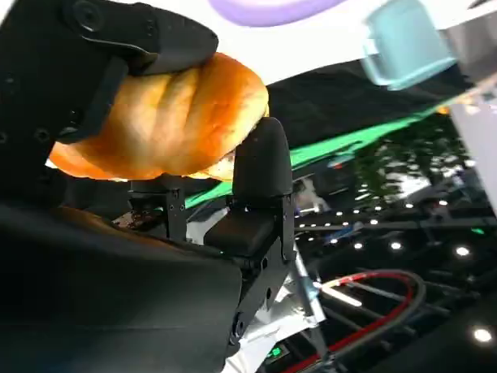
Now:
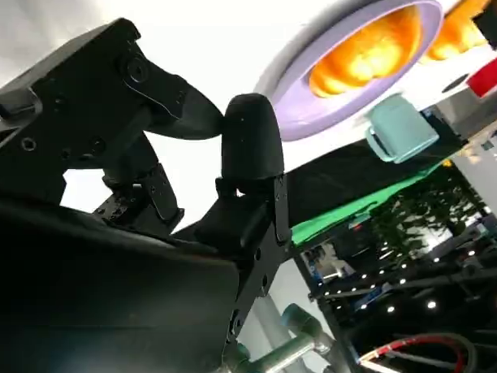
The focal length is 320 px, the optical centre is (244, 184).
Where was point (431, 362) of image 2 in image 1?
[384, 295]
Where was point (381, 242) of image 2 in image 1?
[360, 184]
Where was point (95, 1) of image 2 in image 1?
out of view
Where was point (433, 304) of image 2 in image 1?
[397, 245]
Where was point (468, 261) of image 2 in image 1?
[438, 210]
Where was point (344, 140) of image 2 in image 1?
[334, 55]
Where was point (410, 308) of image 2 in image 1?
[376, 246]
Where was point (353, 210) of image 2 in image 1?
[336, 147]
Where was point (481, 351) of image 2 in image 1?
[429, 288]
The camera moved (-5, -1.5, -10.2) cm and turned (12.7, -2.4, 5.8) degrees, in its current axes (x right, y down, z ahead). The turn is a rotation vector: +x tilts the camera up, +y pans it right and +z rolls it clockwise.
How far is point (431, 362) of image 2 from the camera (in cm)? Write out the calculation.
In image 1: (384, 295)
Lens distortion: small
Corrected for the turn = (384, 295) rotated by (-12.7, 2.4, -5.8) degrees = (432, 368)
Disparity in y = 368 − 362 = 6 px, too small to triangulate
Depth by eye ≈ 427.6 cm
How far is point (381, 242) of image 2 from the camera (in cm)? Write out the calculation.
In image 1: (360, 184)
Lens distortion: small
Corrected for the turn = (360, 184) rotated by (-12.7, 2.4, -5.8) degrees = (381, 244)
Disparity in y = 244 − 242 = 2 px, too small to triangulate
Depth by eye ≈ 384.5 cm
